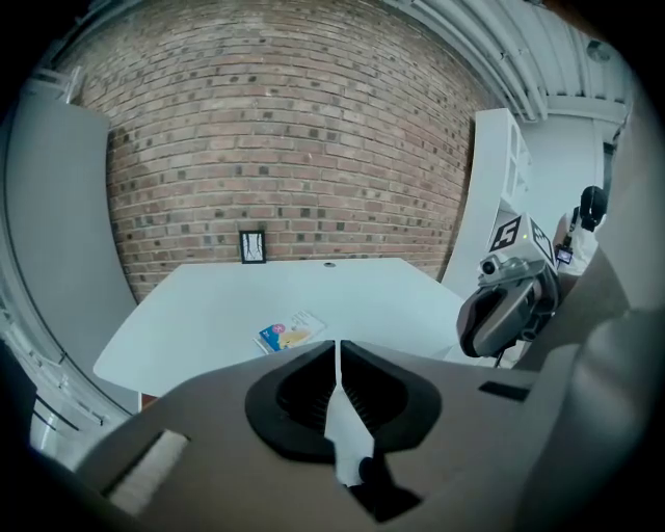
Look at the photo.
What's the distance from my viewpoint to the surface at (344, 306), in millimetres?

roughly 482mm

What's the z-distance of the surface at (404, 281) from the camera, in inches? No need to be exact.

roughly 26in

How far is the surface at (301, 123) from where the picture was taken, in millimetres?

roughly 527mm

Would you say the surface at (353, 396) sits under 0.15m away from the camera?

yep

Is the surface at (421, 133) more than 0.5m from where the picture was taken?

yep

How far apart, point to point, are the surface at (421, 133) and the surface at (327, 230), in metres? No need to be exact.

roughly 0.80m

